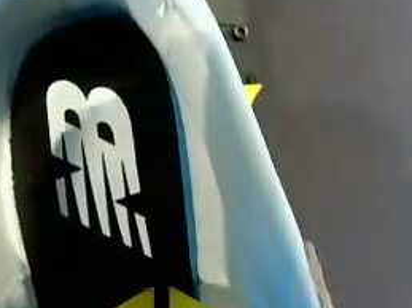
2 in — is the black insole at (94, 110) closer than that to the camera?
No
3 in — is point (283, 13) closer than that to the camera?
No
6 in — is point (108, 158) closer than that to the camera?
Yes
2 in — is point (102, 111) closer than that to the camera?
No
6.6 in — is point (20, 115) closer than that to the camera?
Yes
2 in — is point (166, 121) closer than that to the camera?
No
